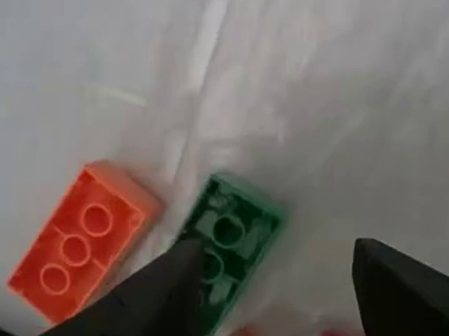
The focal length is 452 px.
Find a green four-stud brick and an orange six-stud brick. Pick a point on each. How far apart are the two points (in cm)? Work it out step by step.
Green four-stud brick: at (227, 242), depth ≈ 16.8 cm
Orange six-stud brick: at (82, 242), depth ≈ 18.1 cm
Difference in the image plane ≈ 5.8 cm
Depth difference = 18.1 − 16.8 = 1.3 cm
Total distance = √(difference in the image plane² + depth difference²) = √(5.8² + 1.3²) = 5.9 cm
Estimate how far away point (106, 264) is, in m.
0.180
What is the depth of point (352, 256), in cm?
18.3
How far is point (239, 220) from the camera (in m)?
0.166
